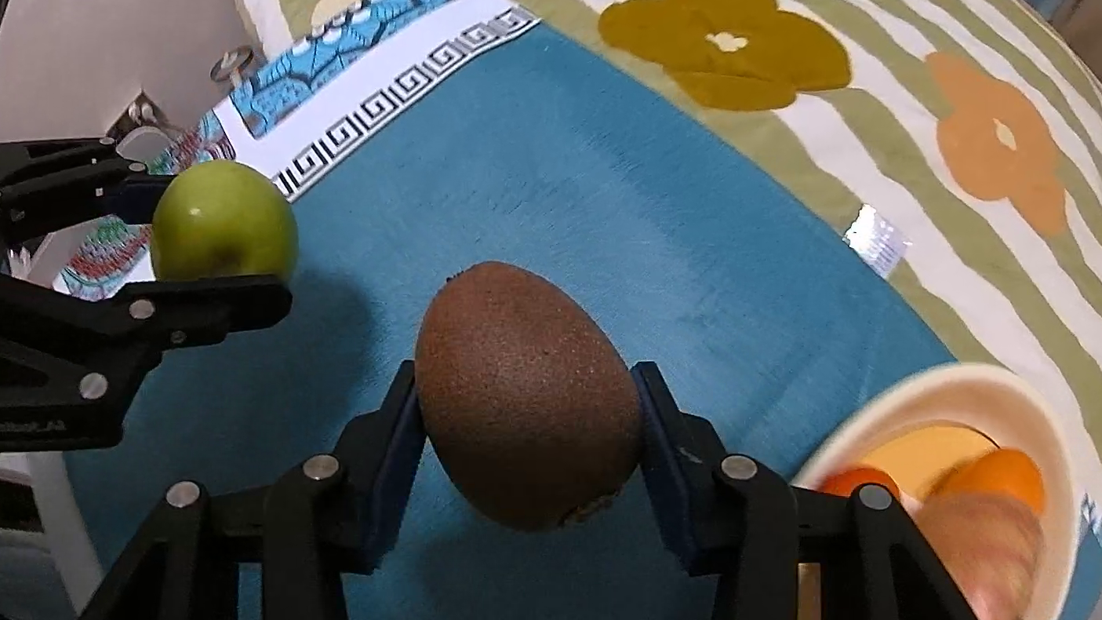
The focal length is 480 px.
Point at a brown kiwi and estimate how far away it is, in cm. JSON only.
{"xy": [526, 392], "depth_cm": 9.2}
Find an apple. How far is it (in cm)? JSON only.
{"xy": [221, 222], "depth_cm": 12.3}
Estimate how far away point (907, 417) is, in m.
0.133
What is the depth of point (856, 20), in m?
0.464
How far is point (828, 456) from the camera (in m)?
0.121
